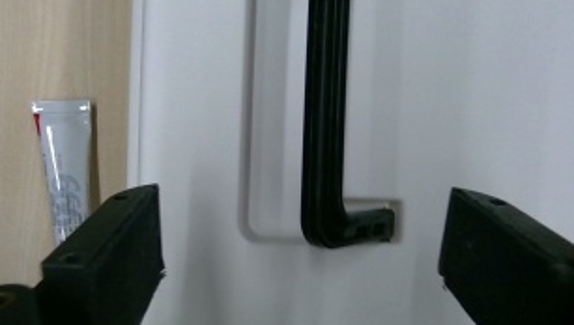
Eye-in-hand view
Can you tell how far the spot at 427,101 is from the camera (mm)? 152
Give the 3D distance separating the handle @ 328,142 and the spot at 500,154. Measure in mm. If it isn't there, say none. 73
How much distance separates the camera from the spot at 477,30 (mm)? 156
